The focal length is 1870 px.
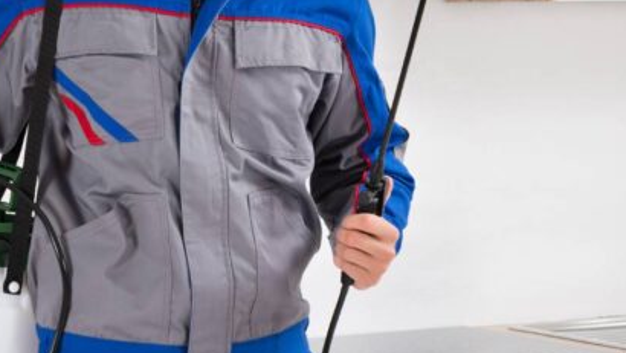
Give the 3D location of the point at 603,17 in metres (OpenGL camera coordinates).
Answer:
(0.66, 0.36, -4.22)

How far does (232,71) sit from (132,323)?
329 millimetres

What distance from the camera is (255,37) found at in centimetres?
230

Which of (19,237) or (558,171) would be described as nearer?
(19,237)

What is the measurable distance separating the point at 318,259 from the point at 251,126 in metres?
1.64

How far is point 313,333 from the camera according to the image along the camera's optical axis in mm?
3961

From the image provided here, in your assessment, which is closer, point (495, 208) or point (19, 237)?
point (19, 237)

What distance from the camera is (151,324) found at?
2.25 meters

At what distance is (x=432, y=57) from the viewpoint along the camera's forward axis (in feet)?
13.2

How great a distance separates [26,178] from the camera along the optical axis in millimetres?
2241

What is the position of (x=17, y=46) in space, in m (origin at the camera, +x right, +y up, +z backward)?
(-0.36, 0.16, -2.30)

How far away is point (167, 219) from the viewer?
226 centimetres

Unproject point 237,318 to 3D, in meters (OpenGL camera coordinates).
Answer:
(-0.09, -0.17, -2.27)

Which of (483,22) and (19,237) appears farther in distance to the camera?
(483,22)

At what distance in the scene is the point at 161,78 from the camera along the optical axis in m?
2.28

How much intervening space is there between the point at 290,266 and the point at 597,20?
2.04m

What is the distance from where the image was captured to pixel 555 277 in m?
4.22

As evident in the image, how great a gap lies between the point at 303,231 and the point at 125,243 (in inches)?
9.7

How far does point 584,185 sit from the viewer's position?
4.23 meters

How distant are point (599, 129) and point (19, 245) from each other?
88.8 inches

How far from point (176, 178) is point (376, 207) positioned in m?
0.25
